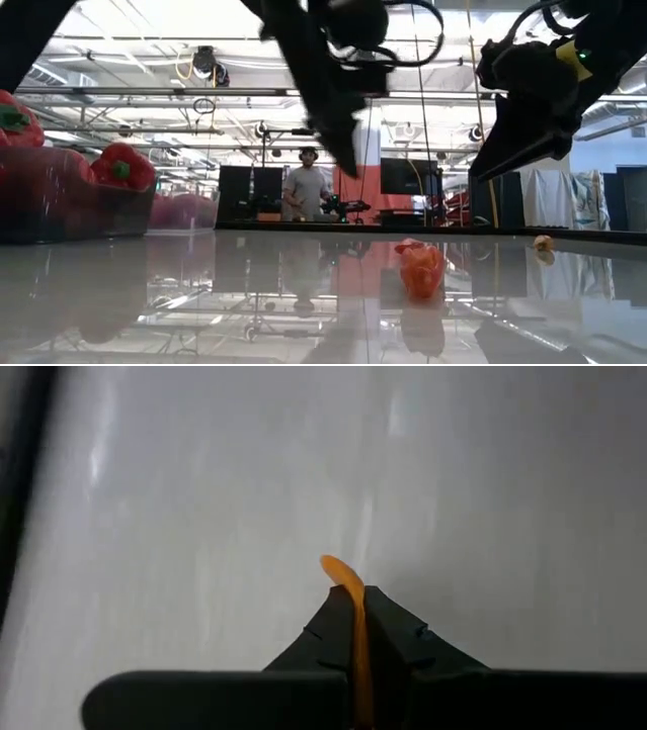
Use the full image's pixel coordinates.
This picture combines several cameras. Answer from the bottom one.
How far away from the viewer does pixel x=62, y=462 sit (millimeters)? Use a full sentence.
Pixel x=62, y=462 appears at a camera distance of 262 mm.
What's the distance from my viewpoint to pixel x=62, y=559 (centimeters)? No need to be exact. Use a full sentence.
From the lens, pixel x=62, y=559 is about 25 cm away.
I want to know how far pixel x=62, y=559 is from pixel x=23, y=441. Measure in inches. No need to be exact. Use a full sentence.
Measured in 3D, the distance from pixel x=62, y=559 to pixel x=23, y=441 is 4 in.
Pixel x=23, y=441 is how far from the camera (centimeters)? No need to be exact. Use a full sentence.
Pixel x=23, y=441 is at a depth of 26 cm.
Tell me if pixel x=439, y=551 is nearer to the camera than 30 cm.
Yes.
